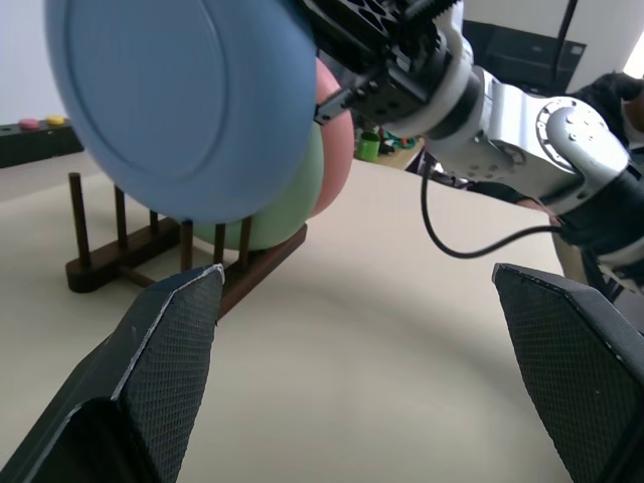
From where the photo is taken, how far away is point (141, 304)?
0.073 m

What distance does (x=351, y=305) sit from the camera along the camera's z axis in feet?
1.195

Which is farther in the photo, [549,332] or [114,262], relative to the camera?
[114,262]

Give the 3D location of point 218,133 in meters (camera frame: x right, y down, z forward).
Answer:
(-0.053, -0.058, 0.204)

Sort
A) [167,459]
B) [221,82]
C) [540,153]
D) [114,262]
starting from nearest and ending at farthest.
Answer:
[167,459] → [221,82] → [540,153] → [114,262]

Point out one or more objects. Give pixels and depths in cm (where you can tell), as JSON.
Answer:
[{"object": "pink plate", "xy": [338, 150], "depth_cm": 36.8}, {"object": "mint green plate", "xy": [271, 216]}]

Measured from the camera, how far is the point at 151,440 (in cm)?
6.2

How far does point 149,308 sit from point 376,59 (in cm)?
18.1

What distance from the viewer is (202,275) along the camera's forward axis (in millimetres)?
89

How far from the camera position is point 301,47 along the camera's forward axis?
0.632 ft

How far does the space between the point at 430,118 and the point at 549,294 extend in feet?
0.560

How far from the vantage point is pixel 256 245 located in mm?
360

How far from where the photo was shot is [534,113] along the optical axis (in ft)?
0.822

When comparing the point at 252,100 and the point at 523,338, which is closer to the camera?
the point at 523,338

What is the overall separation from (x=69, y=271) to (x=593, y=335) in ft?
1.129

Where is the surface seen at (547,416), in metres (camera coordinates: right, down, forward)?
(0.044, 0.033, 0.077)

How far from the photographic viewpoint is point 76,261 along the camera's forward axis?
1.053 feet

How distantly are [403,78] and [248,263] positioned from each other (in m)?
0.221
